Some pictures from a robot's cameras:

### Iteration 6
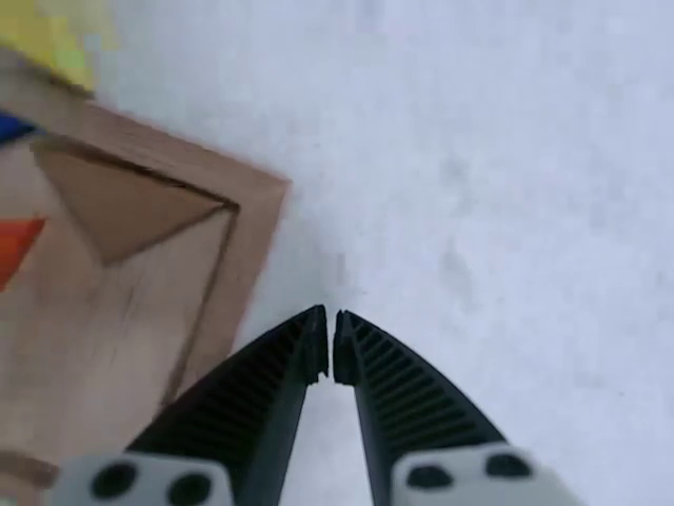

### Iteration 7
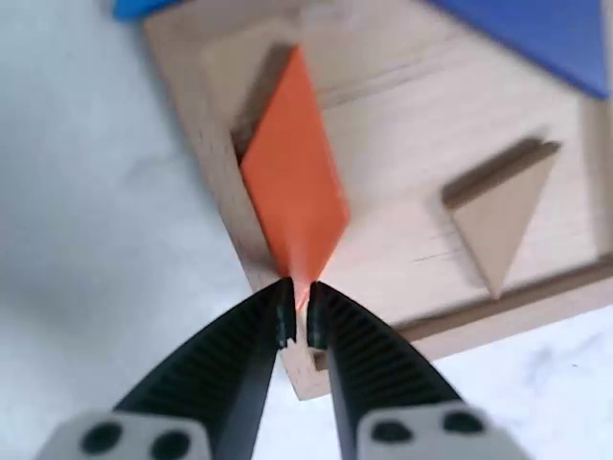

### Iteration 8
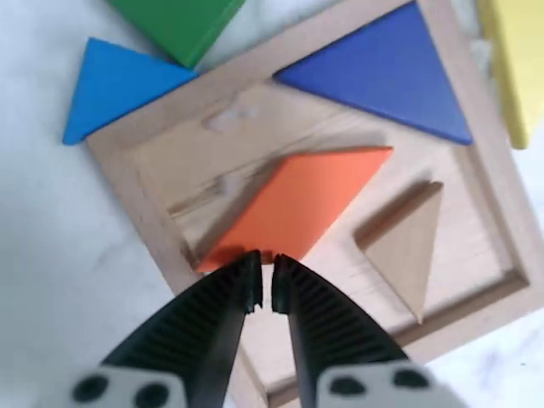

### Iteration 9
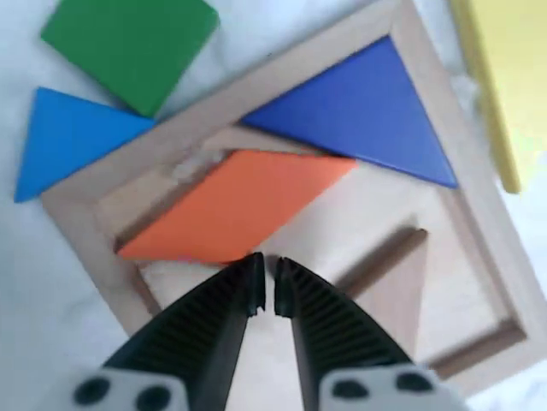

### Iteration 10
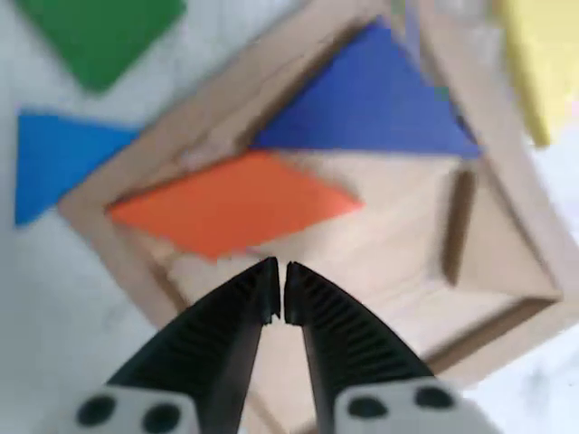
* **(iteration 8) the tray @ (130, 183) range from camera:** 12.4 centimeters
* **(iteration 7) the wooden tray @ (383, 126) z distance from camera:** 12.8 centimeters
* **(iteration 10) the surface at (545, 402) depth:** 14.6 centimeters
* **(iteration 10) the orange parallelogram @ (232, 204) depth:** 12.5 centimeters
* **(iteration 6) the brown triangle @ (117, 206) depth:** 12.2 centimeters
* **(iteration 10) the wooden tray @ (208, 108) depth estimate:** 11.7 centimeters
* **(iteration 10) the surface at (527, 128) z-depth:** 12.2 centimeters
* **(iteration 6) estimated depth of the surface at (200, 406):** 9.1 centimeters
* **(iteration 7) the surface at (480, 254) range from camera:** 13.5 centimeters
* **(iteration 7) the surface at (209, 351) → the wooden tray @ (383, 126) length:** 7.9 centimeters
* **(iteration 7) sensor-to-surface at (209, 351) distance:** 9.6 centimeters
